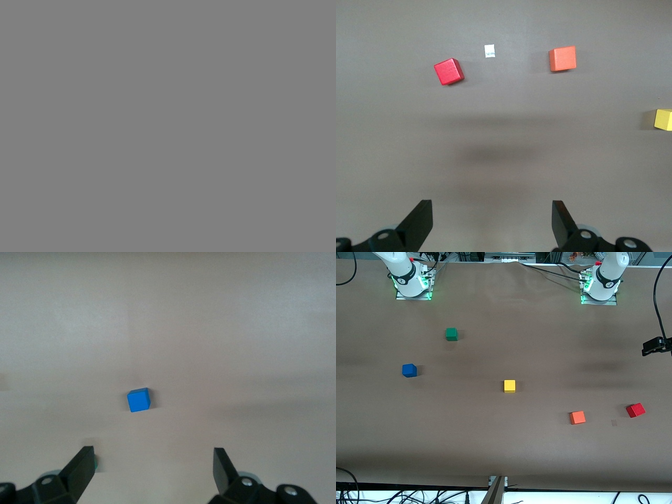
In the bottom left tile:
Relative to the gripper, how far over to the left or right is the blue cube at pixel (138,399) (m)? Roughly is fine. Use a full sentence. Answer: The sideways correction needed to align the end effector with the blue cube at pixel (138,399) is 0.06 m to the left.
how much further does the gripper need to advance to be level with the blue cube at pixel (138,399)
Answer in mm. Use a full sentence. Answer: For the fingertips to be even with the blue cube at pixel (138,399), the arm must advance 362 mm.
